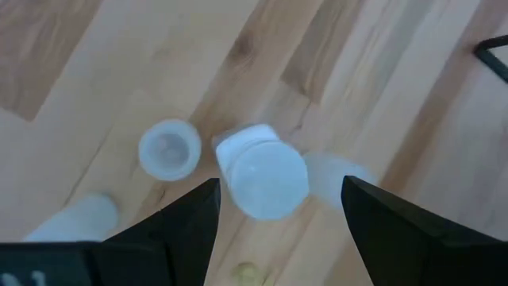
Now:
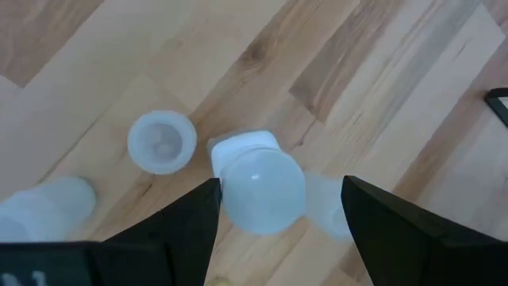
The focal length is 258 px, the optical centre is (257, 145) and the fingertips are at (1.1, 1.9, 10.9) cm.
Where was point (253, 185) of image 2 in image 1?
[258, 176]
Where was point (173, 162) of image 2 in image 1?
[183, 167]
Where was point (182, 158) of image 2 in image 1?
[190, 162]
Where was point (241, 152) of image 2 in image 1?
[245, 149]
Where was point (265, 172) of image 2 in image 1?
[267, 164]
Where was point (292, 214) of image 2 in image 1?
[297, 197]
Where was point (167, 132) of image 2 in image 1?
[172, 140]
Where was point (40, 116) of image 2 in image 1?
[53, 143]
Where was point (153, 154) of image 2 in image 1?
[163, 162]
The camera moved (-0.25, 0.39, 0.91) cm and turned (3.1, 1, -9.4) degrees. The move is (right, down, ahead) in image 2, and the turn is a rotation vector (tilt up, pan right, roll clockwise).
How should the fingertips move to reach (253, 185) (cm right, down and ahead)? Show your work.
Match in image 1: (258, 176)
Lens distortion: small
Without the rotation = (258, 176) rotated by (-3.1, -1, 9.4) degrees = (247, 190)
Shift in x = 247 - 253 = -6 px, too small to triangulate
Depth ≈ 11.4 cm
Right of the camera = (x - centre x) * depth / focal length = (253 - 257) * 11.4 / 258 = -0.2 cm
Down from the camera = (y - centre y) * depth / focal length = (185 - 145) * 11.4 / 258 = 1.8 cm
From the fingertips = (right, down, depth) - fingertips = (-0.2, 1.8, 11.4) - (1.1, 1.9, 10.9) = (-1.3, -0.1, 0.5) cm
Between the fingers? yes
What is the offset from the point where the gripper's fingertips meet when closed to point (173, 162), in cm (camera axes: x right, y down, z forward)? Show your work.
Match in image 1: (183, 167)
Lens distortion: small
Without the rotation = (183, 167) rotated by (-3.1, -1, 9.4) degrees = (174, 168)
Shift in y = 168 - 162 = 6 px, too small to triangulate
Depth ≈ 12.8 cm
Right of the camera = (x - centre x) * depth / focal length = (173 - 257) * 12.8 / 258 = -4.2 cm
Down from the camera = (y - centre y) * depth / focal length = (162 - 145) * 12.8 / 258 = 0.8 cm
From the fingertips = (right, down, depth) - fingertips = (-4.2, 0.8, 12.8) - (1.1, 1.9, 10.9) = (-5.3, -1.1, 1.9) cm
Between the fingers? no
